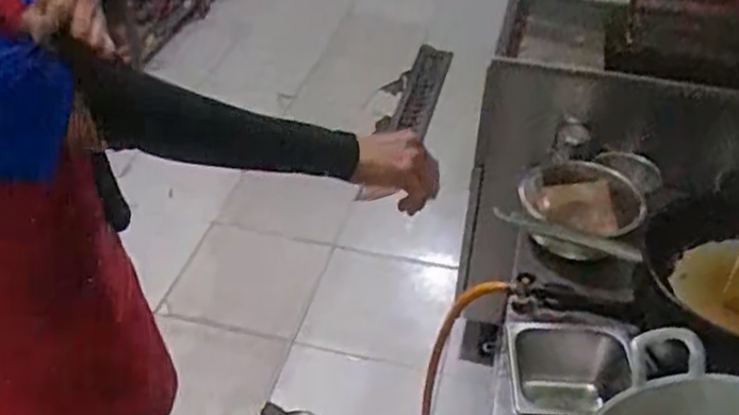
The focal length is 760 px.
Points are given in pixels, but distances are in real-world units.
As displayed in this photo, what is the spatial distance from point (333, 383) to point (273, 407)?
169 mm

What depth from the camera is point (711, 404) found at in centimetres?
85.4

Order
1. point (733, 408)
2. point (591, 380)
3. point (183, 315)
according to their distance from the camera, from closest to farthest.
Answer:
point (733, 408)
point (591, 380)
point (183, 315)

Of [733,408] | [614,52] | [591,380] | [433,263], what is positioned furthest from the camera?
[433,263]

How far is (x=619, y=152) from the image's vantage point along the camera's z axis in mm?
1494

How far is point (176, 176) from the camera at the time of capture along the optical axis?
246.9 centimetres

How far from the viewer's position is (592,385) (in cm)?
113.7

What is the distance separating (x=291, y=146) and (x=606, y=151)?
980 millimetres

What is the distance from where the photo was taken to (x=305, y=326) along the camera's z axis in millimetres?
2618

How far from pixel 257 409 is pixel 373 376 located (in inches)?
12.63

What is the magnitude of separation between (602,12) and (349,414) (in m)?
1.14

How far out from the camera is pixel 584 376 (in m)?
1.13

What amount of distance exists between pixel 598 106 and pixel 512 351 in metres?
0.64

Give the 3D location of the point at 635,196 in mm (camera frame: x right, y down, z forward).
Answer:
(520, -22, 1479)

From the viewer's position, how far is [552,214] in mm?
1405

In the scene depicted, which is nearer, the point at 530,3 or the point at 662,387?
the point at 662,387

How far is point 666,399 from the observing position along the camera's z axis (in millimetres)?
861

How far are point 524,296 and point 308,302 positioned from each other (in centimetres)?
151.2

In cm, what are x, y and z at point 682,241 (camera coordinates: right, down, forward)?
(49.6, 5.3, 120.0)

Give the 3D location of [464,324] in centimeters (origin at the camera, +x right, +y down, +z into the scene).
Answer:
(25.6, 31.4, 203.1)

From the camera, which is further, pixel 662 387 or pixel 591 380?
pixel 591 380

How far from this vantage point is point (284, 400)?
1.99m

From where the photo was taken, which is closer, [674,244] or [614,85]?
[674,244]
